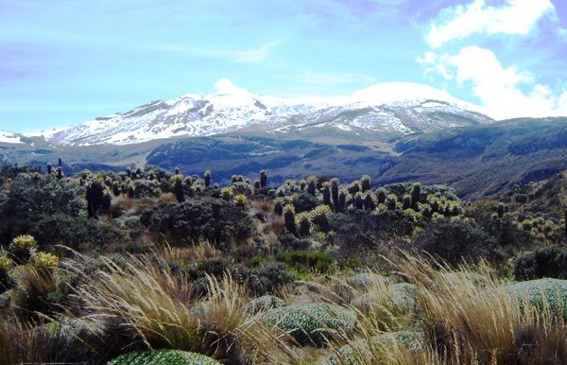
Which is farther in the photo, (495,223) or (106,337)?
(495,223)

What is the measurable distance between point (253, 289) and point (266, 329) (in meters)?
4.45

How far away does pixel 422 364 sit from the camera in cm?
300

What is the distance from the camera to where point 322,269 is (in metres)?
11.1

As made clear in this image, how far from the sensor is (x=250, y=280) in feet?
27.5

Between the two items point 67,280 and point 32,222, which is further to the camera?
point 32,222

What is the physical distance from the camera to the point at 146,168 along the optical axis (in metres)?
35.1

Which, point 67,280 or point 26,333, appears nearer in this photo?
point 26,333

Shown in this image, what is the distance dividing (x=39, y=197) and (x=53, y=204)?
1.69 feet

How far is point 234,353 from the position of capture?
4.14m

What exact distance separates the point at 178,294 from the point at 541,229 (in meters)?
24.9

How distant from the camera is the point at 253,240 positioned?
1485cm

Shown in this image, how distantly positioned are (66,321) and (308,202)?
20.2m

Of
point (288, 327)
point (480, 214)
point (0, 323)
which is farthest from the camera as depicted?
point (480, 214)

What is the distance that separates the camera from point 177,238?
1449 cm

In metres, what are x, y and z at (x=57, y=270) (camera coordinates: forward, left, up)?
(6.29, 2.72, -1.06)

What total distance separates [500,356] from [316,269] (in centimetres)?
754

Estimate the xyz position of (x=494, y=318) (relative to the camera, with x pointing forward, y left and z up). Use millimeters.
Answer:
(3342, -1349, -866)

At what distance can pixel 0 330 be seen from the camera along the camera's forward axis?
378 centimetres

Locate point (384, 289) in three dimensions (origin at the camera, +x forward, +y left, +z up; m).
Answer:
(5.51, -1.06, -1.13)

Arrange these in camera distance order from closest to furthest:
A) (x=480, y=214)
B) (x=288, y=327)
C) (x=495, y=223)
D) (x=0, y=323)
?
(x=0, y=323) → (x=288, y=327) → (x=495, y=223) → (x=480, y=214)

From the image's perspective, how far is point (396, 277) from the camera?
8.83m

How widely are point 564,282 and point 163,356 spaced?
4.09m
